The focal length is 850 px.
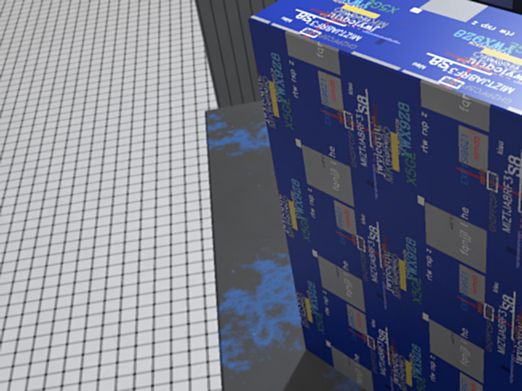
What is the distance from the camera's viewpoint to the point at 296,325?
1.622ft

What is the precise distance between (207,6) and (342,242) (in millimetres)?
623

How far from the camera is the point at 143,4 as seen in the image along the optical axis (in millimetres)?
2805

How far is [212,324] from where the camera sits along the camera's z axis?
1.654m

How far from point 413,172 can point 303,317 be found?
157 millimetres

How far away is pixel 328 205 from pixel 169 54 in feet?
7.199

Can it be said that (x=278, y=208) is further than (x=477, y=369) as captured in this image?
Yes

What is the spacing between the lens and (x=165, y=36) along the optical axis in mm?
2609

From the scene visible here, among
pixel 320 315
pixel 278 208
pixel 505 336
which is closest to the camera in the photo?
pixel 505 336

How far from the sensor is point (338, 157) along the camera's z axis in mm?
356

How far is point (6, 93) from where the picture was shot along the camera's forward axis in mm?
2482

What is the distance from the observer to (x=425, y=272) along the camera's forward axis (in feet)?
1.162

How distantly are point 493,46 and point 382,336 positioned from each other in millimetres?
161

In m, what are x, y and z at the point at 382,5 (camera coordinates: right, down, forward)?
(0.048, -0.076, 0.341)

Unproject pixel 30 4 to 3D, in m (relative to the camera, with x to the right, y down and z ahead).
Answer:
(-0.792, -0.657, 2.938)

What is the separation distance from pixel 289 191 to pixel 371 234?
50 mm

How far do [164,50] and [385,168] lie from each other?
226.7 centimetres

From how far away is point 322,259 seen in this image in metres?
0.411

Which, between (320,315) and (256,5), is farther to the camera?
(256,5)

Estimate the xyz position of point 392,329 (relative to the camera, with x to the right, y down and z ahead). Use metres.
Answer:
(0.061, 0.062, 0.398)

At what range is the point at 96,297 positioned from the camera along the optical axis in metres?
1.761

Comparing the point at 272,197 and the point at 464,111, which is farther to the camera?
the point at 272,197

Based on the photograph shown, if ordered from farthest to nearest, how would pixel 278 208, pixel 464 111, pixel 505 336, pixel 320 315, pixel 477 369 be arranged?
pixel 278 208 → pixel 320 315 → pixel 477 369 → pixel 505 336 → pixel 464 111
